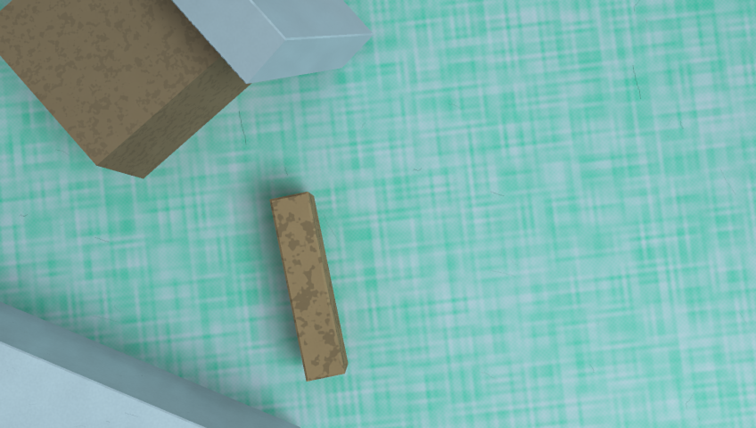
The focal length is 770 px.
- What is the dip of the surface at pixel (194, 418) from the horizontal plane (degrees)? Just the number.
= 89
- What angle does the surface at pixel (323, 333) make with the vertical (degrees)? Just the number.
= 90
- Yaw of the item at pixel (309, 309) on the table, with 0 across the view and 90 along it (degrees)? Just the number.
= 78
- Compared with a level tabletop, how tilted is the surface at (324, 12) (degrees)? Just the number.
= 66
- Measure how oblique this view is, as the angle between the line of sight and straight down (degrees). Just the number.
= 3
